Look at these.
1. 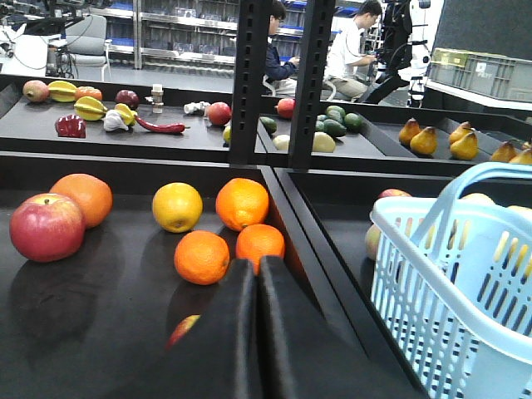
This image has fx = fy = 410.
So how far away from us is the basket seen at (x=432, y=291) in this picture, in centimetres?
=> around 40.7 centimeters
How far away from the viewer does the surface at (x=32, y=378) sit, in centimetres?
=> around 40.6 centimeters
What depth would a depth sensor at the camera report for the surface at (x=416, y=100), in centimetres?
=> around 242.2 centimeters
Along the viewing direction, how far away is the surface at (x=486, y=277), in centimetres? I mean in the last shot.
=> around 56.1 centimeters
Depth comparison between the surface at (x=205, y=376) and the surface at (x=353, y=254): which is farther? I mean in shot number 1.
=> the surface at (x=353, y=254)
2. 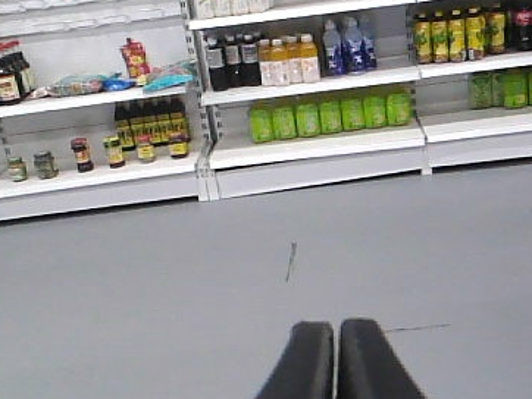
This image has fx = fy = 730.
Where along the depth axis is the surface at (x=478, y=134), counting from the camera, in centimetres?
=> around 283.2 centimeters
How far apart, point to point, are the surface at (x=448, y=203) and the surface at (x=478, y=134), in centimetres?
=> around 40.9 centimeters
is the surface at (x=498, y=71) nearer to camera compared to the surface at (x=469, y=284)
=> no
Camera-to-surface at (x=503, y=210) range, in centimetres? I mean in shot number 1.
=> around 54.5 centimeters
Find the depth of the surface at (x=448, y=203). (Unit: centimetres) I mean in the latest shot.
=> around 258.9 centimeters
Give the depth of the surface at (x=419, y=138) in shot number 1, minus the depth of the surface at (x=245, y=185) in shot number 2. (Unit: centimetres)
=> -167.7 centimeters
